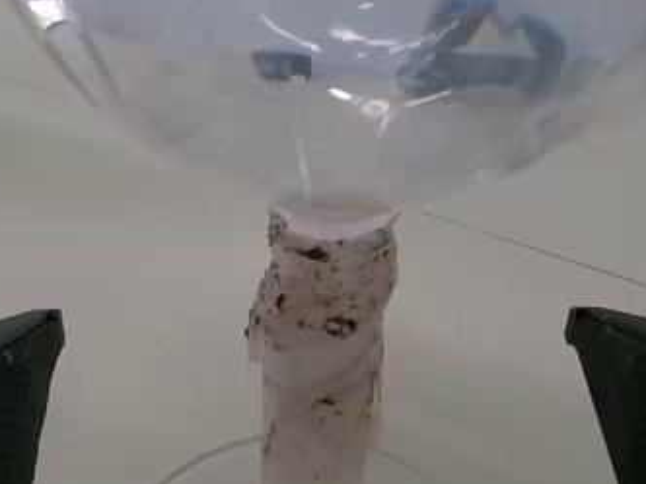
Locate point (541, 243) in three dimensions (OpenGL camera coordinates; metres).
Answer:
(0.060, -0.001, -0.219)

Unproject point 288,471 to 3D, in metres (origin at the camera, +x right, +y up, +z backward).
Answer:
(-0.005, -0.033, -0.108)

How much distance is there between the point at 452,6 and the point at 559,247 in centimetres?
13.8

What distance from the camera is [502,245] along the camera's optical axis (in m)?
0.216

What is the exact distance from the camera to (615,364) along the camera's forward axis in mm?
94

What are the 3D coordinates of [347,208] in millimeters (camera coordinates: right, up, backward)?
(2, 4, -84)

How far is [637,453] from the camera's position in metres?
0.089

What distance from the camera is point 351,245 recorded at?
8.4 centimetres

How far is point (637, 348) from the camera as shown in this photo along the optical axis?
8.9 cm

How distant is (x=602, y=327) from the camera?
9.7 cm

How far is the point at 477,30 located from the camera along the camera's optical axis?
0.319 ft

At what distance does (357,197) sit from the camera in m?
0.084

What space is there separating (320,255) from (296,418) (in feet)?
0.093

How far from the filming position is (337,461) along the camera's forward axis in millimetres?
107
